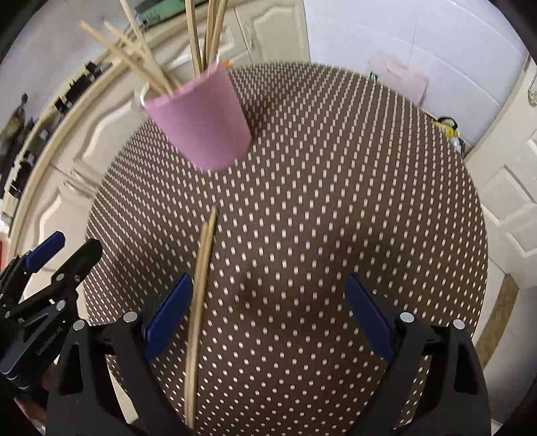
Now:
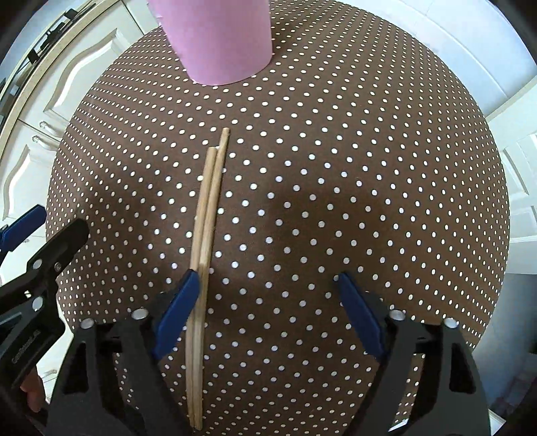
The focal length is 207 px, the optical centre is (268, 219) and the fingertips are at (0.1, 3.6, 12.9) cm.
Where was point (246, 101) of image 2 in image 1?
[229, 183]
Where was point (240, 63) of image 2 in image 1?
[220, 157]
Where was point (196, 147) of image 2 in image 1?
[196, 222]
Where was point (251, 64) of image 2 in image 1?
[231, 154]
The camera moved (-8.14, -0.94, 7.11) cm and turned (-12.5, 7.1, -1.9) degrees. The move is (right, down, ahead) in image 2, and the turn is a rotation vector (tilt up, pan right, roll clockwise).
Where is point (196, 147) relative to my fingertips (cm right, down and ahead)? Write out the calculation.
Match in image 1: (196, 222)
Lens distortion: too large to triangulate
Depth by eye ≈ 11.8 cm
Right of the camera ≈ -4.5 cm
Down from the camera ≈ -4.5 cm
From the fingertips = (right, down, depth) - fingertips = (-4.5, -4.5, 11.8) - (0.1, 3.6, 12.9) = (-4.6, -8.1, -1.1) cm
Between the fingers? no
